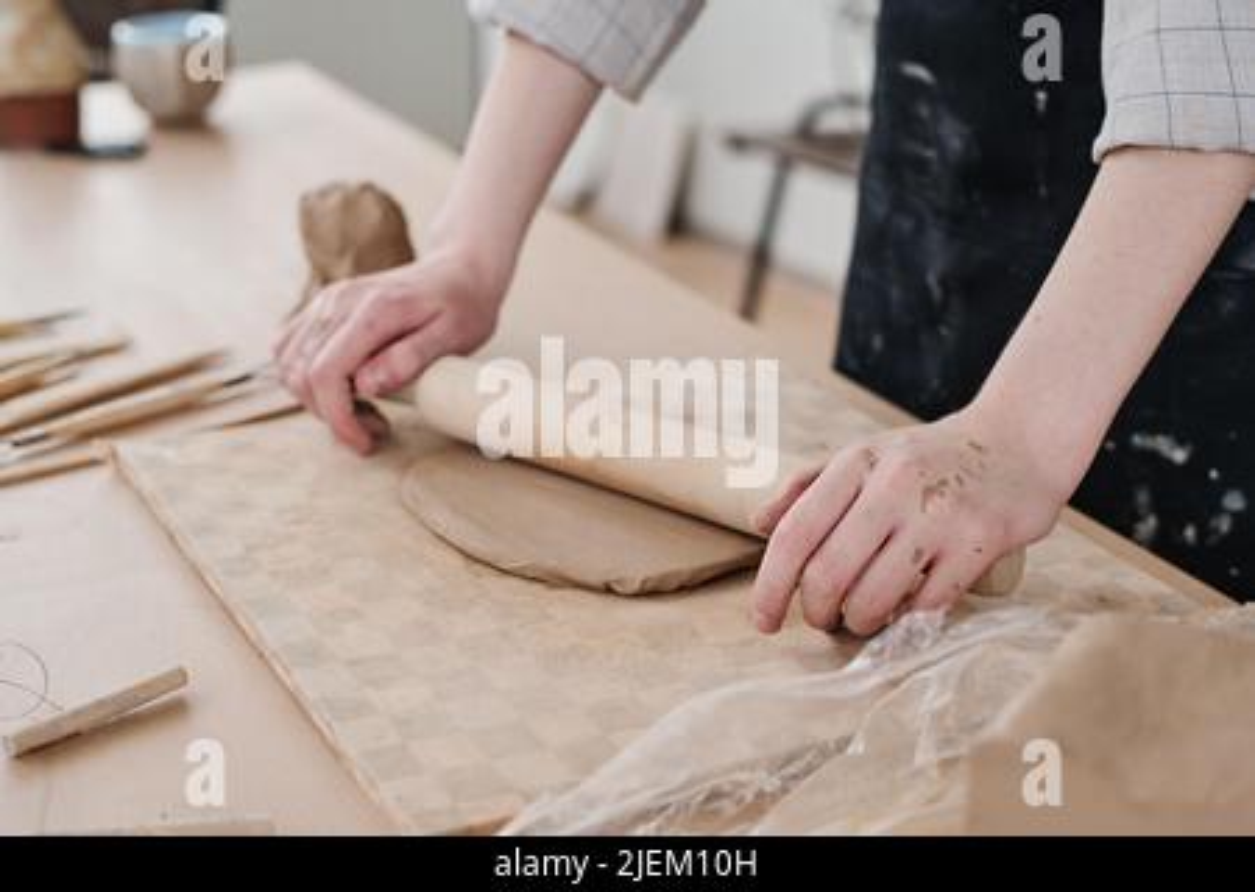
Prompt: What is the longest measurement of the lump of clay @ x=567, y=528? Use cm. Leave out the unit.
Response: 18.7

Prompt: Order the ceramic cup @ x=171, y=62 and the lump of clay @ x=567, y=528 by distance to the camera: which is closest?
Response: lump of clay

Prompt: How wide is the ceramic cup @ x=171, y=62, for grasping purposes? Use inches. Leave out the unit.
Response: 3.9

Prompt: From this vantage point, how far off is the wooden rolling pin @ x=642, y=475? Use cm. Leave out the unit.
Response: 137.6

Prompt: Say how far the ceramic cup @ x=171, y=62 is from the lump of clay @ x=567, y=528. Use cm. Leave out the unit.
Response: 88.4

